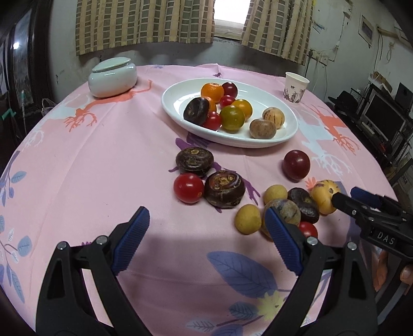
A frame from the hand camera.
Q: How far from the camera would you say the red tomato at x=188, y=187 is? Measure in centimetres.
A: The camera sees the red tomato at x=188, y=187 at a depth of 14.4 cm.
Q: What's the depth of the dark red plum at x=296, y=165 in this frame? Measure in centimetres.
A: Seen from the camera, the dark red plum at x=296, y=165 lies at a depth of 17.9 cm.
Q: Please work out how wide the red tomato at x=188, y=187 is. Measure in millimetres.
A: Side to side, the width of the red tomato at x=188, y=187 is about 29 mm.
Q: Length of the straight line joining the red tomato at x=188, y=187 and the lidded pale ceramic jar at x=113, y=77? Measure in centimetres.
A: Measured point to point, the red tomato at x=188, y=187 and the lidded pale ceramic jar at x=113, y=77 are 33.1 cm apart.
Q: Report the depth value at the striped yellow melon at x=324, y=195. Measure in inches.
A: Looking through the camera, the striped yellow melon at x=324, y=195 is about 5.9 in away.
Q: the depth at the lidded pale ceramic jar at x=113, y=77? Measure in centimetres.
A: The distance between the lens and the lidded pale ceramic jar at x=113, y=77 is 28.2 cm.
